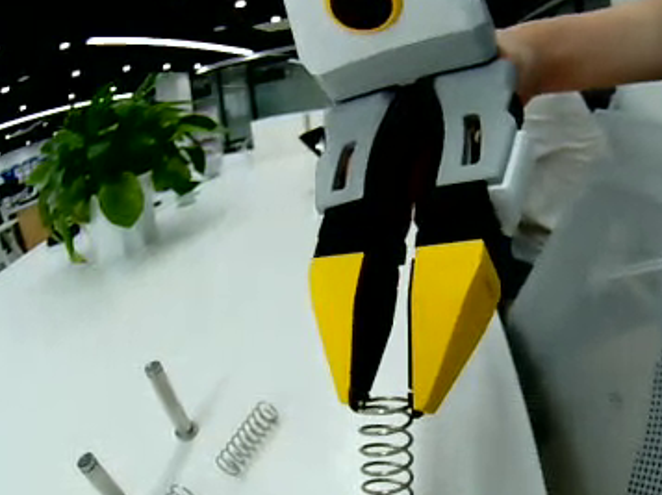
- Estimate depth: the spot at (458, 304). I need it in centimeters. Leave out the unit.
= 9.9
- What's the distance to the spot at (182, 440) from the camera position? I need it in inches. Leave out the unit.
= 9.1
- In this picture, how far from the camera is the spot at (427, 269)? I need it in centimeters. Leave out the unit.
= 10.9
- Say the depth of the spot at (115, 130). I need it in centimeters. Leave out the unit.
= 52.7
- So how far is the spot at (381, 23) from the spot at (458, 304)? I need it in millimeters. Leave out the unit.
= 109
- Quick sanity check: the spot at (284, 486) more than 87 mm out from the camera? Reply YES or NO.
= YES
